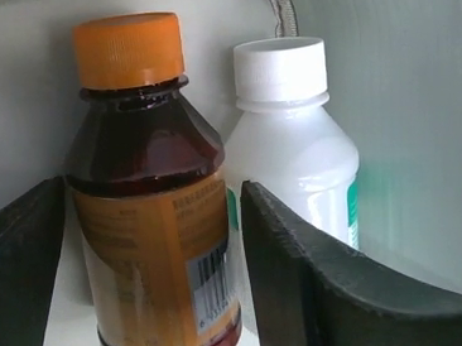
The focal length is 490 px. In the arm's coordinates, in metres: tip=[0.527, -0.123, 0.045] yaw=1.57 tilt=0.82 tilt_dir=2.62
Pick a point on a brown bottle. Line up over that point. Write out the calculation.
Brown bottle: pixel (152, 256)
Spot straight below the gripper: (151, 191)
Offset right in the image ~ -0.011 m
Offset up in the image ~ -0.009 m
Image right, in the arm's axes = (cos(yaw), sin(yaw)) = (cos(1.57), sin(1.57)) = (0.001, 1.000)
Image up, in the arm's axes = (-sin(yaw), cos(yaw)) = (-1.000, 0.001)
Move = offset right * image right + offset up * image up = -0.011 * (0.001, 1.000) + (-0.009) * (-1.000, 0.001) = (0.009, -0.011) m
Goal = tip + move = (0.527, -0.123) + (0.009, -0.011) = (0.536, -0.134) m
Length of the move = sqrt(0.009**2 + (-0.011)**2) = 0.014 m
Lined up already (within 0.02 m)? 0.014 < 0.02, so yes
